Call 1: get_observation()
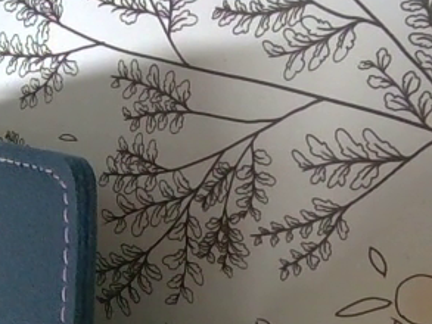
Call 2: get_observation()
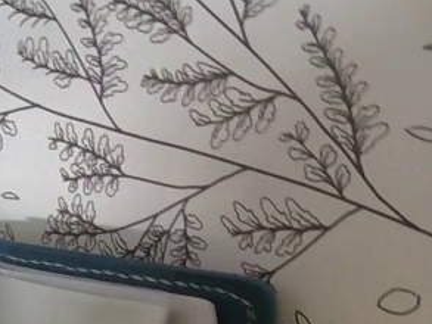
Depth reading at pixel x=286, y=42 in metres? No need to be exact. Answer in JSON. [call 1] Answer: {"result_m": 0.10}
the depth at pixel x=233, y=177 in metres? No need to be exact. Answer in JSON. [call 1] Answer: {"result_m": 0.11}
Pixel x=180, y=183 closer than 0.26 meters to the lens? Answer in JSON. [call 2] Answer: {"result": true}
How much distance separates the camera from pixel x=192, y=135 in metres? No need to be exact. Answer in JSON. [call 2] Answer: {"result_m": 0.10}
